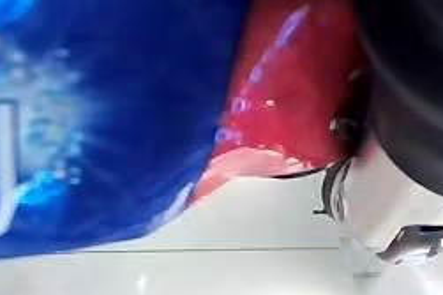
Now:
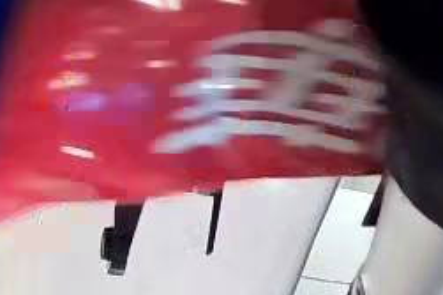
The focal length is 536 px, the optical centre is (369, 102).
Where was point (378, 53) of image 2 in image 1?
on the gripper
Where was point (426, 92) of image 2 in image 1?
on the gripper
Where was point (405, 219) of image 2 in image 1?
on the gripper
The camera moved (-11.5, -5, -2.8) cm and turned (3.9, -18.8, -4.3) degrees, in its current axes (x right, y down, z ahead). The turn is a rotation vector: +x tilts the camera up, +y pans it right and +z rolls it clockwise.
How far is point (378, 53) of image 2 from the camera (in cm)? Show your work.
In image 1: it moves with the camera, so can't triangulate
Estimated depth ~ 7.3 cm
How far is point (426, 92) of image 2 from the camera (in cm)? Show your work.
In image 1: it moves with the camera, so can't triangulate
Estimated depth ~ 7.1 cm
